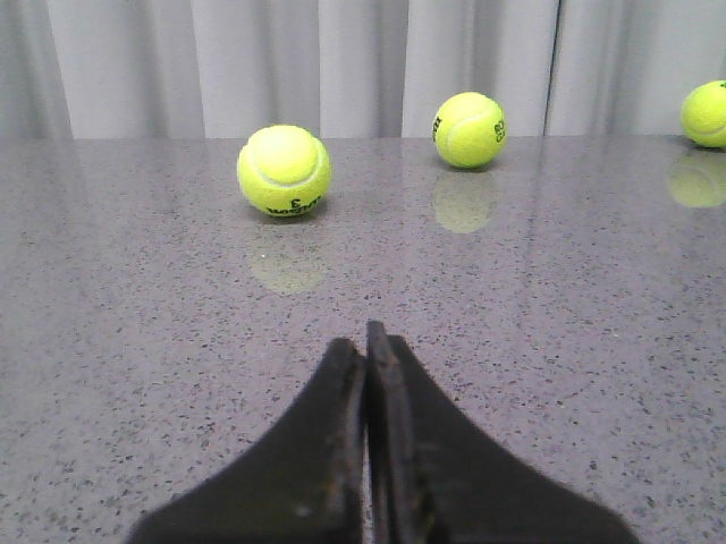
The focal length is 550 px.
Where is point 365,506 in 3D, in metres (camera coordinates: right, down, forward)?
(0.001, 0.085, 0.183)

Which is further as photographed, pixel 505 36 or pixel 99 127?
pixel 99 127

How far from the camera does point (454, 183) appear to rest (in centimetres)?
48.4

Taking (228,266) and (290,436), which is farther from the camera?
(228,266)

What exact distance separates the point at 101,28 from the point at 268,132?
0.337 m

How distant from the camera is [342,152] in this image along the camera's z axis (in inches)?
23.07

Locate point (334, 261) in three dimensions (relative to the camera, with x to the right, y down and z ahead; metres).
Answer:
(-0.019, 0.009, 0.349)

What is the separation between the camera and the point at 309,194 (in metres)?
0.396

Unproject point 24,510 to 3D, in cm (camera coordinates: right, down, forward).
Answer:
(-11.2, 8.7, 18.4)

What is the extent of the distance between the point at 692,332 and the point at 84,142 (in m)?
0.625

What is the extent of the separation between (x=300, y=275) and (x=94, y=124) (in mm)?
445

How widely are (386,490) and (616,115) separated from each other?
0.658 m

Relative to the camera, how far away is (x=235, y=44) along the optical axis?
609mm

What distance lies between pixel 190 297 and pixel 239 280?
31 mm

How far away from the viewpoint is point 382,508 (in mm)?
94

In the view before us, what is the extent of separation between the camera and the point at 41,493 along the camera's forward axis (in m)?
0.191

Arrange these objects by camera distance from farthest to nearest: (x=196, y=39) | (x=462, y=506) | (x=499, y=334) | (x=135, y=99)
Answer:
(x=135, y=99)
(x=196, y=39)
(x=499, y=334)
(x=462, y=506)

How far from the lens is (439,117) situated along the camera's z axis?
50.8 centimetres

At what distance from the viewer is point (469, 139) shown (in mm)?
491

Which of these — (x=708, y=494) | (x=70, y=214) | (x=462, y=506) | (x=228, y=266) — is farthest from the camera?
(x=70, y=214)

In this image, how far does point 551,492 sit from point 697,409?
196 mm

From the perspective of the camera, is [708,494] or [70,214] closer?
[708,494]

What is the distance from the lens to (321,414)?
0.281ft
